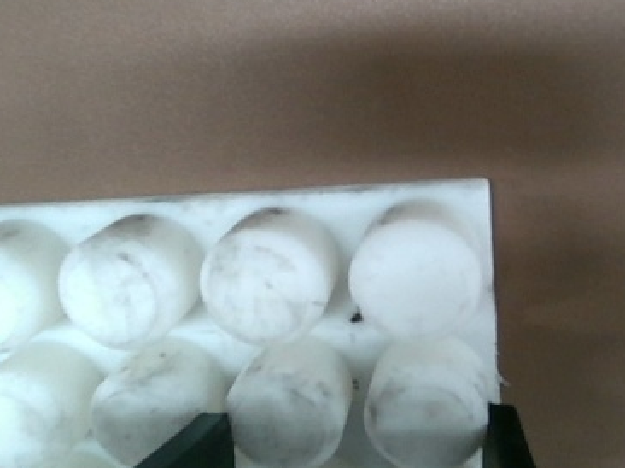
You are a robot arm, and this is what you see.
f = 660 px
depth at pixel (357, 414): 0.157 m
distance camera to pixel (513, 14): 0.131 m
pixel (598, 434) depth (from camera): 0.157 m
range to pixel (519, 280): 0.149 m
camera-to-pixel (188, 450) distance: 0.138 m
